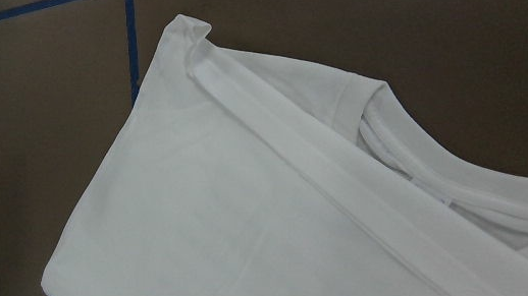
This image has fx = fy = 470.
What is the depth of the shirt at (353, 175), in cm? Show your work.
Real size ≈ 34.7 cm
Opposite edges: (95, 175), (511, 175)
Size in the image = 511 − 95 = 416 px
Depth = focal length × real size / size in the image = 470 × 34.7 / 416 = 39.2 cm
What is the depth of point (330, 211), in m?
0.369
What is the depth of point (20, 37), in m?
0.520
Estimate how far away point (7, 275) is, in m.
0.497
